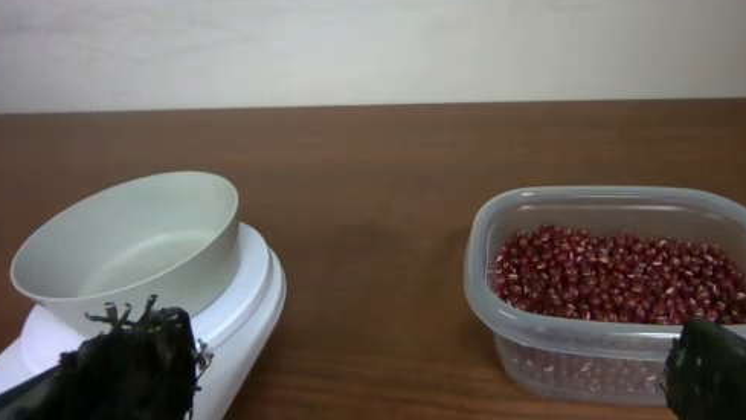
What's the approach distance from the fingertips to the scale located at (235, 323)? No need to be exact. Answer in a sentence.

Only counting the approach direction, the scale located at (235, 323) is forward of the fingertip plane by 6in.

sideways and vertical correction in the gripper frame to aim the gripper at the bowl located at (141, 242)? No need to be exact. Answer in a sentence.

In the end effector's frame, pointing the fingers straight at the bowl located at (141, 242) calls for a shift of 8in to the left and 5in down.

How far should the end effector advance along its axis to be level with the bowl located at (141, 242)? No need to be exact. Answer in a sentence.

The forward distance from the fingertips along the tool axis to the bowl located at (141, 242) is 8in.

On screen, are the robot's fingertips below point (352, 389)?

No.

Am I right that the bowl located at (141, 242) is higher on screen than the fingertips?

Yes.

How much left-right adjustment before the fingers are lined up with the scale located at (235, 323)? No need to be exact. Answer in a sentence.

Laterally, the scale located at (235, 323) lies away from the gripper tips by 5in to the left.

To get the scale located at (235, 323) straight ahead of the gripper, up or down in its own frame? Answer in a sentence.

To aim directly at the scale located at (235, 323), the end effector must shift, in its own frame, down.

